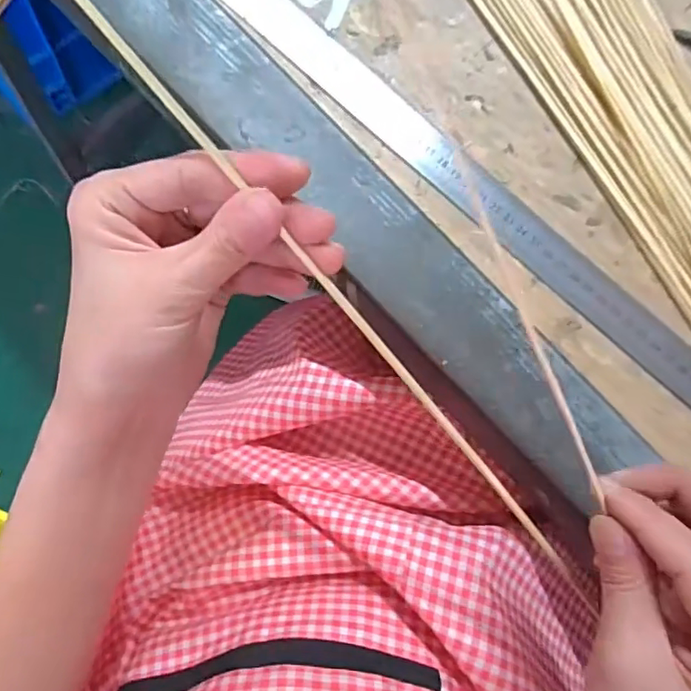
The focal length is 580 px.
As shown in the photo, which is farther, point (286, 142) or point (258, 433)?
point (258, 433)

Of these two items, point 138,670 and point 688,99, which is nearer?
point 138,670

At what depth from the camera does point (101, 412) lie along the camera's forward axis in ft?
0.72

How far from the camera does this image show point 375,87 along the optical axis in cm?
35.7

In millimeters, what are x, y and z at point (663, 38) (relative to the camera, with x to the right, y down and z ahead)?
(187, -179, 380)

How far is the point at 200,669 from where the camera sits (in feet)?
1.09

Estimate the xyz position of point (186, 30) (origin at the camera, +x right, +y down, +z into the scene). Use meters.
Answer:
(-0.092, -0.176, 0.345)

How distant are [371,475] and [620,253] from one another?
0.660ft

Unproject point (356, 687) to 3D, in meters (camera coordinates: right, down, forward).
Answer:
(0.005, 0.185, 0.296)

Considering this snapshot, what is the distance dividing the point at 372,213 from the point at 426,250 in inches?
1.42

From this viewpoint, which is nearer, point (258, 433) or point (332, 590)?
point (332, 590)

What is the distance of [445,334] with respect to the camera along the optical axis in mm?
325

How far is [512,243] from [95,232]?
9.01 inches

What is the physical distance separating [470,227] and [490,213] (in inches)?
0.56

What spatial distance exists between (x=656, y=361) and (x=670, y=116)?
14.4 centimetres

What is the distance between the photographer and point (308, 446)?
42.9 centimetres

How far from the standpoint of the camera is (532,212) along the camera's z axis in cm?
35.1

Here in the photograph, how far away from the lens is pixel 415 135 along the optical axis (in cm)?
35.4

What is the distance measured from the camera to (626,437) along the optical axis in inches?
12.74

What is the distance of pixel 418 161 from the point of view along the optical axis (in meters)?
0.35

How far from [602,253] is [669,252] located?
0.04 meters
